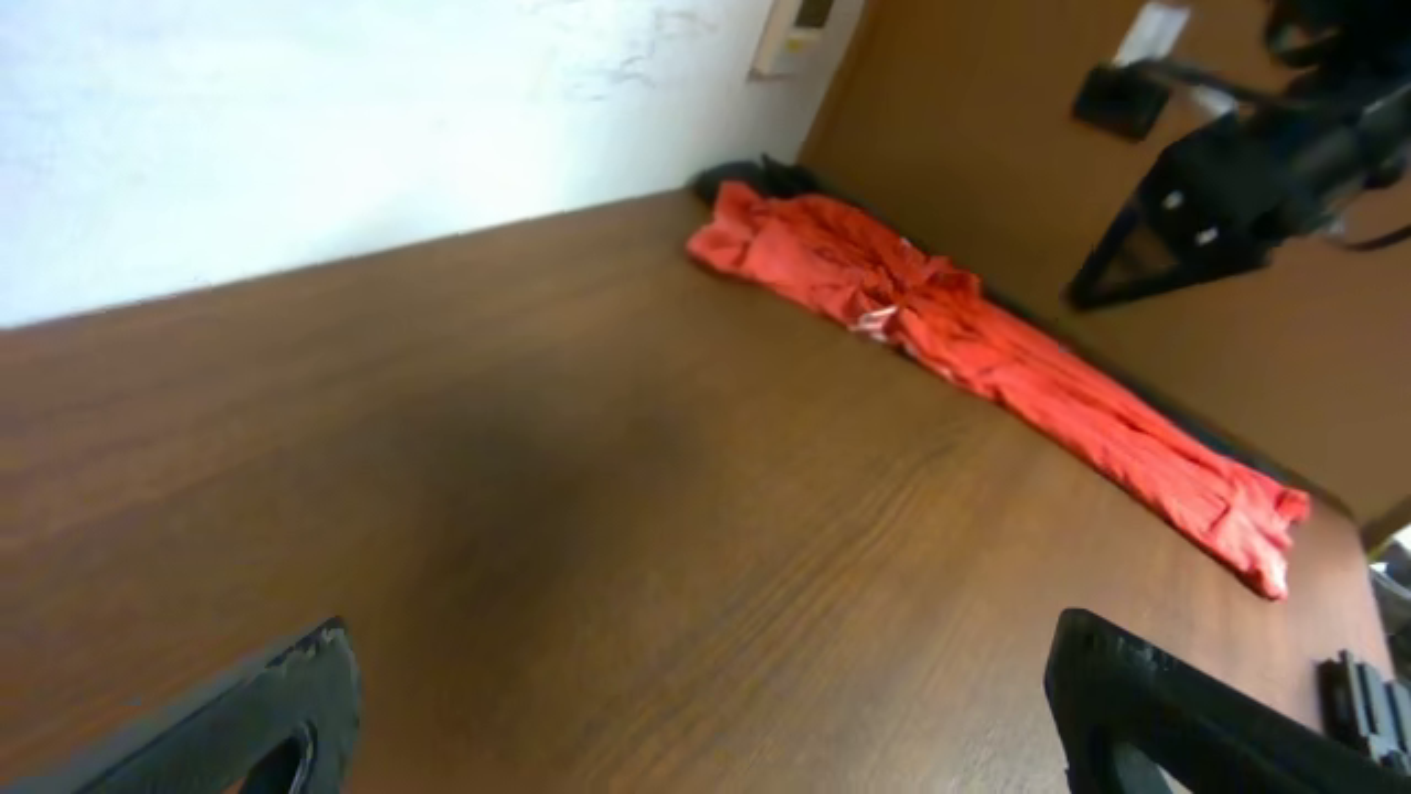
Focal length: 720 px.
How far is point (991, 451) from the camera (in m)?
0.629
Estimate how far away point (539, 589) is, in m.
0.375
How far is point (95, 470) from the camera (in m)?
0.342
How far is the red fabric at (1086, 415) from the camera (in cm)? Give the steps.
True span ~ 67.7 cm
Opposite edges: (718, 197), (1289, 536)
Apparent span = sqrt((1289 - 718)**2 + (536 - 197)**2) = 664 px
Depth = focal length * true span / apparent span = 720 * 67.7 / 664 = 73.4 cm
